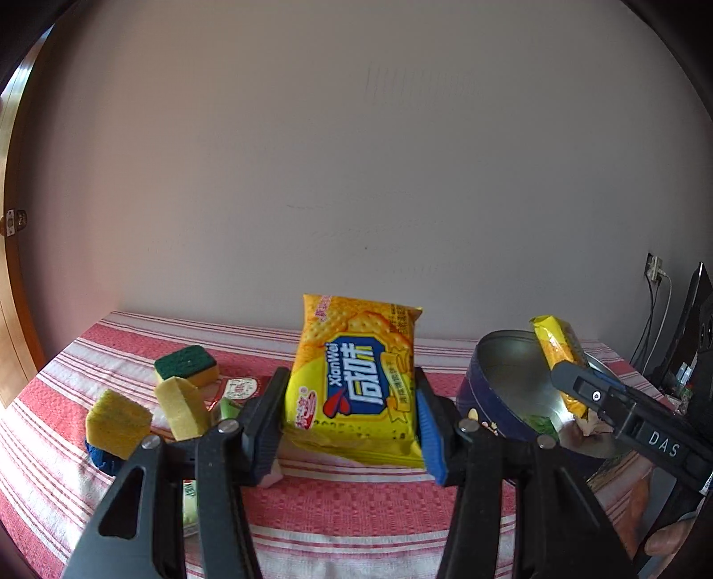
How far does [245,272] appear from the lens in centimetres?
38.2

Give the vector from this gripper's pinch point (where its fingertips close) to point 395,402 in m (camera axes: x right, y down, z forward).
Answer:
(0.015, -0.004, -0.049)

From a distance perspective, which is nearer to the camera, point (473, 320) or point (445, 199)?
point (445, 199)

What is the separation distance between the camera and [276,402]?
80 mm

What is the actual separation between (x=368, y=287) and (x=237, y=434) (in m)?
0.346

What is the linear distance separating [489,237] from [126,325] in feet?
1.927

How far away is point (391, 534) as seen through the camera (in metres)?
0.137

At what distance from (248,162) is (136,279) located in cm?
28.3

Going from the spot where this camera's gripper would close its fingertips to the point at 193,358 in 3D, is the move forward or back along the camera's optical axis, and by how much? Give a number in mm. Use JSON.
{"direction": "forward", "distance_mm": 117}

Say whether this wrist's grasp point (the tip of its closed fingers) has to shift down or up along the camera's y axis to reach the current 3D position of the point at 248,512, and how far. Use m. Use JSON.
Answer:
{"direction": "down", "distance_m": 0.110}

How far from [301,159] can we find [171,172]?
20.6 centimetres

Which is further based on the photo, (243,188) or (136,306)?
(136,306)

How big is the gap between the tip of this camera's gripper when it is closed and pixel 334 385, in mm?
48

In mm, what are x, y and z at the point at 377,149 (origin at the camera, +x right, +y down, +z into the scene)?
(40, -210, 325)

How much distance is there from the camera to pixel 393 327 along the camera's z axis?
0.102 m

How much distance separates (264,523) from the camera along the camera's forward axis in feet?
0.437

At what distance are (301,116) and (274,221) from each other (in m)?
0.155

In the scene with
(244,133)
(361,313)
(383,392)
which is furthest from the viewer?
(244,133)

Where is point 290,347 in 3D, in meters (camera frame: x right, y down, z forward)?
(-0.077, 0.057, 0.355)

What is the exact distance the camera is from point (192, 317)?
15.82 inches

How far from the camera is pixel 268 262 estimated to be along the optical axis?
0.379m

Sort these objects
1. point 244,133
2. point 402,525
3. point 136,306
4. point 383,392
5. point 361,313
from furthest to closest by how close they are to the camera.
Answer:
point 136,306
point 244,133
point 402,525
point 361,313
point 383,392

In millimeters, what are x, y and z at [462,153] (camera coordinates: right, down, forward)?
(165, -218, 325)

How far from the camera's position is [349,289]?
39.9 centimetres

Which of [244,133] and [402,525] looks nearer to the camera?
[402,525]

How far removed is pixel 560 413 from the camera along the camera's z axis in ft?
0.806

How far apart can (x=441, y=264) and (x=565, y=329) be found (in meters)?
0.242
